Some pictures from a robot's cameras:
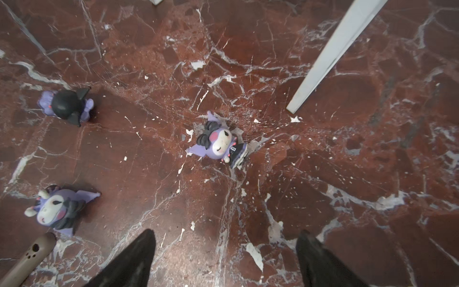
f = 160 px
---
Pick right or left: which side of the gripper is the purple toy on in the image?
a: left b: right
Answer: a
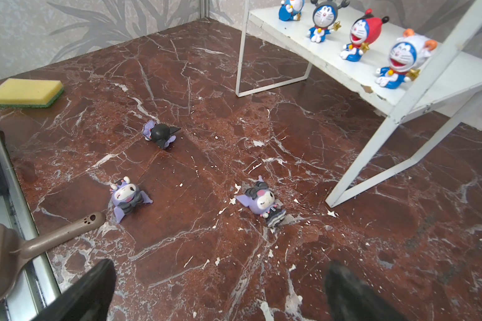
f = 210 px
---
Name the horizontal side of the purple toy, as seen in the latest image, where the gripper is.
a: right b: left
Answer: a
